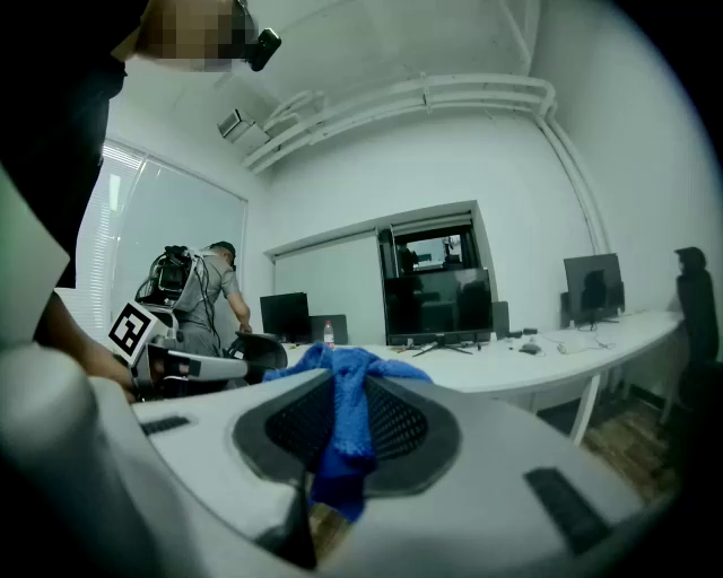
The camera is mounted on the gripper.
Operator: i need the depth for the surface at x=441, y=268
(Unit: feet) Digits only.
Robot: 4.6
Operator: Camera distance of the surface at x=402, y=215 in feet? Digits only.
Robot: 4.2
Operator: Is the surface at x=324, y=216 at less than 7 feet from the camera?
Robot: Yes.
Operator: How far does the camera sit from the surface at x=299, y=248 in feet? Digits only.
Robot: 5.9
Operator: whats closer to the camera the surface at x=493, y=326 or the surface at x=394, y=150
Robot: surface at x=493, y=326
Operator: camera to the surface at x=371, y=128 distance pls
(Unit: feet) Digits only.
Robot: 4.8
